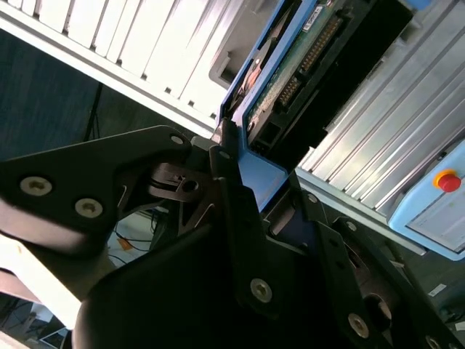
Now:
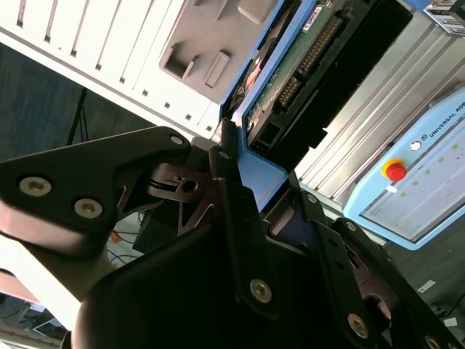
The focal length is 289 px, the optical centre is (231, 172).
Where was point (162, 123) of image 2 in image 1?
[206, 134]
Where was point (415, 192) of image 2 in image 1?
[462, 202]
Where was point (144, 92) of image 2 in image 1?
[189, 102]
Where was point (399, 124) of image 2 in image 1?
[449, 133]
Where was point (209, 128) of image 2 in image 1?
hidden
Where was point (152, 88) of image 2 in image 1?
[198, 97]
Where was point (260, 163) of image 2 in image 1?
moved
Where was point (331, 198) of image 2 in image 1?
[374, 209]
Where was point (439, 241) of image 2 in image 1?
hidden
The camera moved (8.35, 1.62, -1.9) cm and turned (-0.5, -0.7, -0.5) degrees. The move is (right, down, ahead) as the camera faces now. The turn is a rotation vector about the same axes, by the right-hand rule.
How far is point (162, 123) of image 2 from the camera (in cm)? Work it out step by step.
Same point in image 1: (206, 134)
Lens distortion: small
Corrected for the turn = (206, 134) rotated by (0.5, 0.7, 0.5) degrees = (210, 131)
Shift in x = 210 - 162 = 48 px
Pixels from centre = 210 - 231 = -21 px
Depth = (focal length × move right - pixels from centre × move ahead) / shift = (289 × 8.35 - (-21) × (-1.9)) / 48 = (2413.15 - 39.9) / 48 = 2373.25 / 48 = 49.4 cm
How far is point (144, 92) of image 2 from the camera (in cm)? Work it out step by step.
Same point in image 1: (189, 102)
Lens distortion: small
Corrected for the turn = (189, 102) rotated by (0.5, 0.7, 0.5) degrees = (193, 99)
Shift in x = 193 - 144 = 49 px
Pixels from centre = 193 - 231 = -38 px
Depth = (focal length × move right - pixels from centre × move ahead) / shift = (289 × 8.35 - (-38) × (-1.9)) / 49 = (2413.15 - 72.2) / 49 = 2340.95 / 49 = 47.8 cm
